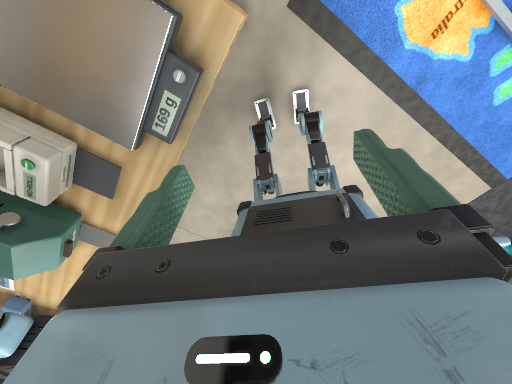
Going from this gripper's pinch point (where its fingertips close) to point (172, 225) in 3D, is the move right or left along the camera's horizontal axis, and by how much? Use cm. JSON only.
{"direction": "left", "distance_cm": 5.5}

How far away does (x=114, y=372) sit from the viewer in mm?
46

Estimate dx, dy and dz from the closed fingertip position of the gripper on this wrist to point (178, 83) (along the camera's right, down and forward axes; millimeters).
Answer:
(-158, -191, 286)

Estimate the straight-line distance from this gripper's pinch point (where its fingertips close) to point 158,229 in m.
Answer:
0.078

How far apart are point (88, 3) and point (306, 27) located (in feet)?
3.492

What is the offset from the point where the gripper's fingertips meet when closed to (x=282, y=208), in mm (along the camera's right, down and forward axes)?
(61, 62, 423)

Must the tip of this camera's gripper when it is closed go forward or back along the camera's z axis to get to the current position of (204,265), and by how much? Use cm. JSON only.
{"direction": "back", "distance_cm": 8.8}

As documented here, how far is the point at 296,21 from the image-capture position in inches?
43.94

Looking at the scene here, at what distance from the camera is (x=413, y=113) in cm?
134.8

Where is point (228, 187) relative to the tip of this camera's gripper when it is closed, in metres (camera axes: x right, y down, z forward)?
(-0.221, -0.015, 1.597)

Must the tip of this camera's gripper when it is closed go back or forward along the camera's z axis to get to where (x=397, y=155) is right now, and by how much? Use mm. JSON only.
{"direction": "back", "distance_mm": 47}

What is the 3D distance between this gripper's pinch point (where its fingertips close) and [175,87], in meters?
0.382

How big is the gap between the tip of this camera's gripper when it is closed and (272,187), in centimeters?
72.7

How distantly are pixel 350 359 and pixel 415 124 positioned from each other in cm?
172.0

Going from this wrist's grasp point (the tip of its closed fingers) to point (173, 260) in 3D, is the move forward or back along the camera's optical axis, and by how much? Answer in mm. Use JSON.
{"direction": "back", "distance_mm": 84}

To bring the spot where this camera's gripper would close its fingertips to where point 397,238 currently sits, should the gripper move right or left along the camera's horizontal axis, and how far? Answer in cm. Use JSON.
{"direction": "right", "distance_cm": 2.8}

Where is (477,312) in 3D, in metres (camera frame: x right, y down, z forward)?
(0.039, 0.021, 0.040)

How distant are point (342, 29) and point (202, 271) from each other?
4.665 ft

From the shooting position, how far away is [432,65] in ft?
3.920

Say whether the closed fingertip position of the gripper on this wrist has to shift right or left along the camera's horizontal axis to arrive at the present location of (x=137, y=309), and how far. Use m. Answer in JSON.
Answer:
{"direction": "left", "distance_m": 0.037}
